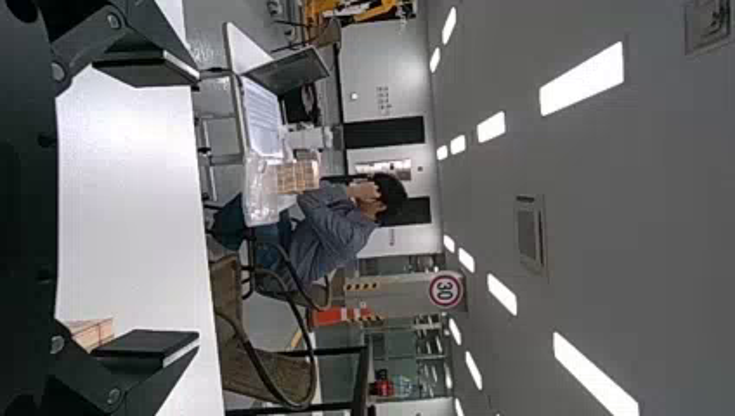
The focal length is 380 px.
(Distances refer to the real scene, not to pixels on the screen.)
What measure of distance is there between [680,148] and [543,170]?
5.786 feet

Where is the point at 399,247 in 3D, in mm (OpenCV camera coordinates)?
(640, 1000, 9248)

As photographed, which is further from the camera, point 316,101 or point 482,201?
point 482,201

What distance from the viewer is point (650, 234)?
2283 mm

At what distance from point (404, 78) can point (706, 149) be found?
7490 millimetres

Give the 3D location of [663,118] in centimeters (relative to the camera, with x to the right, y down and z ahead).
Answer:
(164.4, -49.8, 211.8)

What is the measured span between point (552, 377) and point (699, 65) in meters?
3.273

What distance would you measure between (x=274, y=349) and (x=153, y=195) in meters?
3.426

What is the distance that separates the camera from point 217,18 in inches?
107.52

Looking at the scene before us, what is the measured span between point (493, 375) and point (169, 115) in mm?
6873

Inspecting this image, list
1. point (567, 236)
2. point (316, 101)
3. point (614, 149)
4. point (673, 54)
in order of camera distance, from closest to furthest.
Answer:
point (316, 101) → point (673, 54) → point (614, 149) → point (567, 236)

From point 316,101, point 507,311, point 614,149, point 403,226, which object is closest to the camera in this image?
point 316,101

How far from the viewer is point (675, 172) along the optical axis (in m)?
2.060

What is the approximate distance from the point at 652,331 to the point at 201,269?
108.45 inches

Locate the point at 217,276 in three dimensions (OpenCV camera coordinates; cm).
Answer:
(-63.2, 28.5, 152.3)

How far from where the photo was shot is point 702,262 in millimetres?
1920

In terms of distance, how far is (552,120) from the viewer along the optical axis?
349.6cm

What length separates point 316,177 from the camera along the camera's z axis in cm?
135.1

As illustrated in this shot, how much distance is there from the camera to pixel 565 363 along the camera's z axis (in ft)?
11.430

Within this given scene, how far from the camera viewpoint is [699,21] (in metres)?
1.836

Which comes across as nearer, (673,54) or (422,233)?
(673,54)

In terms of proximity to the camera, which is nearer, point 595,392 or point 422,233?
point 595,392

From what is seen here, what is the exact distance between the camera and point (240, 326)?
1.202 metres
